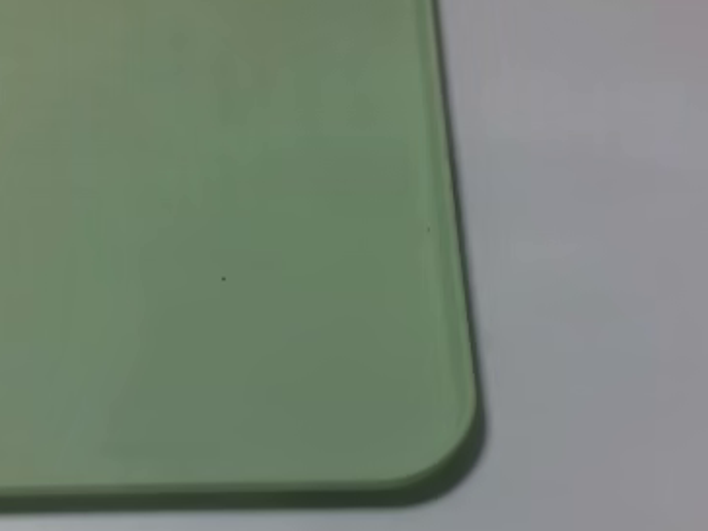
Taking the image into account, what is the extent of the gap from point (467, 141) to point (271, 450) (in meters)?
0.155

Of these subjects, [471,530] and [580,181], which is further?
[580,181]

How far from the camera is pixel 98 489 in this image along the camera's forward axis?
367 mm

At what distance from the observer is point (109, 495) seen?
37.4 centimetres

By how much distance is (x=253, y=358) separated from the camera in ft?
1.325

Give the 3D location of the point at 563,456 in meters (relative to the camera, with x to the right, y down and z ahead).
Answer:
(0.068, 0.063, 0.391)

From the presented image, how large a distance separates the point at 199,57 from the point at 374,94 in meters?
0.074

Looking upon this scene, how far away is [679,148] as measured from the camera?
0.471 meters

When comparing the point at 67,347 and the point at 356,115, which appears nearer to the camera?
the point at 67,347

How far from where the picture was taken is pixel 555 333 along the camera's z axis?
41.9cm

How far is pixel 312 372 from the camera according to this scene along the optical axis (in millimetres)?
402

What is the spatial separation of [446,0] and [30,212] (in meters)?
0.200

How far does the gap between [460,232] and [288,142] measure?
0.249 ft

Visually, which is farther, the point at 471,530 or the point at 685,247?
the point at 685,247

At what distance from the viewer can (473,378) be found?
0.395 metres

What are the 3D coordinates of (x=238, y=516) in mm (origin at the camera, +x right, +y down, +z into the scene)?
(-37, 80, 373)

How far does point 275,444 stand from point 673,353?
0.142 meters

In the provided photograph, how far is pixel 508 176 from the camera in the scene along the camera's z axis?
459 millimetres

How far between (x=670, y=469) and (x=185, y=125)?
22.0 centimetres

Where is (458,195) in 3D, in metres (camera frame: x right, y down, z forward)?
(0.039, -0.026, 0.452)

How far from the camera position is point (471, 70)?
1.609 feet
